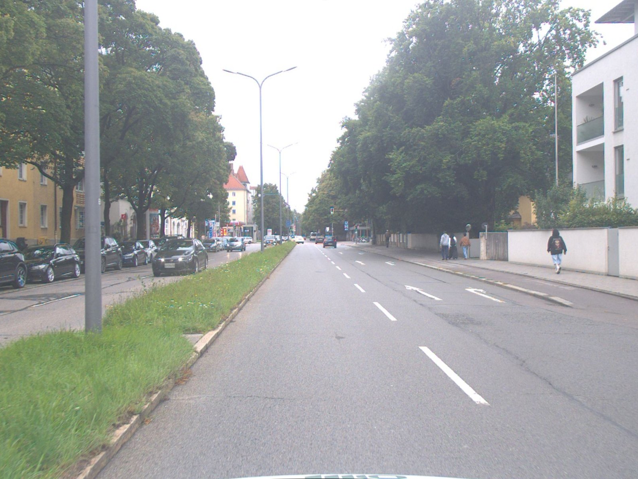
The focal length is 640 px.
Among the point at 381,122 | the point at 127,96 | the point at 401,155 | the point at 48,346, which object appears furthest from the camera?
the point at 381,122

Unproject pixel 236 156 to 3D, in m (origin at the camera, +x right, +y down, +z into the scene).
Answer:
(-9.76, -9.39, 76.35)

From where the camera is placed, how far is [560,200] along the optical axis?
90.8 ft

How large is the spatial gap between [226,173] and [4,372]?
64.1m

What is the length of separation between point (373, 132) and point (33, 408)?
41480 mm

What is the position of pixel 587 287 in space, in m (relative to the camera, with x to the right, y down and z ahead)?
(8.04, 1.36, 19.27)

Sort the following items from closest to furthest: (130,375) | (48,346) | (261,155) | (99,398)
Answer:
(99,398) < (130,375) < (48,346) < (261,155)

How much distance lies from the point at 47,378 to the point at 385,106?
166 ft

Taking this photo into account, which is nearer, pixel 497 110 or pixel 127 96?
pixel 127 96

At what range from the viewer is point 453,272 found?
2896 cm

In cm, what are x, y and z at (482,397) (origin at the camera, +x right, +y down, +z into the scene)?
(159, 146, 624)

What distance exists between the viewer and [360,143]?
150 ft

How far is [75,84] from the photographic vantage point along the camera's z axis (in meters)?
27.9

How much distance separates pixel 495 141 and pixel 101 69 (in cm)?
3556

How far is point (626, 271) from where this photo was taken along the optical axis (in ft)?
70.1

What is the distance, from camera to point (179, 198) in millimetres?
56678

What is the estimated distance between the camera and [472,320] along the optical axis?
11853 millimetres

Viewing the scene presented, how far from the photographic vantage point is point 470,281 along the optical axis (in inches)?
929

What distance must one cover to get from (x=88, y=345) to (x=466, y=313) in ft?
27.6

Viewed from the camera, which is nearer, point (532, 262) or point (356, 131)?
point (532, 262)

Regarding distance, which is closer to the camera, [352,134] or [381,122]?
[381,122]

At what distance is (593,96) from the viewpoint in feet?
109

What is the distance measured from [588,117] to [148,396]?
32.4 m
